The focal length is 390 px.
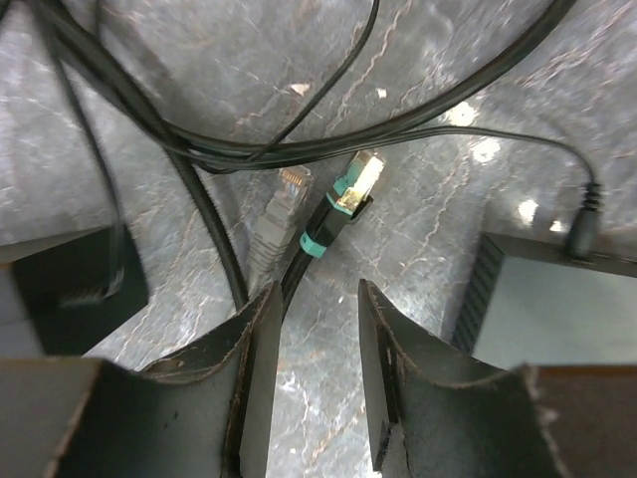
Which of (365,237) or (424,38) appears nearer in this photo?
(424,38)

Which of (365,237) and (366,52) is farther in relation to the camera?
(365,237)

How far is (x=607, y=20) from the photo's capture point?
0.125 metres

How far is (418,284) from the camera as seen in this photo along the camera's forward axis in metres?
0.159

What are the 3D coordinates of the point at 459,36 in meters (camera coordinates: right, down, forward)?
(0.045, -0.069, 0.130)

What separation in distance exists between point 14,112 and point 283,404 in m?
0.166

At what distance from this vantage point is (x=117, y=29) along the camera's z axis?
13.8 cm

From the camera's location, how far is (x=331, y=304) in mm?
165

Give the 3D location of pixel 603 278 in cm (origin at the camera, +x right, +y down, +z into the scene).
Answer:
(9.1, 1.2, 12.6)

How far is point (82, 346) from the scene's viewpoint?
4.96 inches

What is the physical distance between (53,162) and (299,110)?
102 mm

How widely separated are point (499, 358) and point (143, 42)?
0.559 feet

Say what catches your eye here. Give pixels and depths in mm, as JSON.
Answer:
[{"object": "teal-and-gold connector", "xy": [350, 190], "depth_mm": 138}, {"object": "dark block", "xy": [70, 289], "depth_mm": 125}, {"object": "grey connector", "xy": [280, 213], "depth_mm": 146}]

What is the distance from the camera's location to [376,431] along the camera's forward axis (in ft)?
0.303

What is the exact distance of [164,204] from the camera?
15.7 centimetres

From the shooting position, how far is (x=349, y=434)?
0.186m

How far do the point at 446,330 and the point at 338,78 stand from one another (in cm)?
10.9
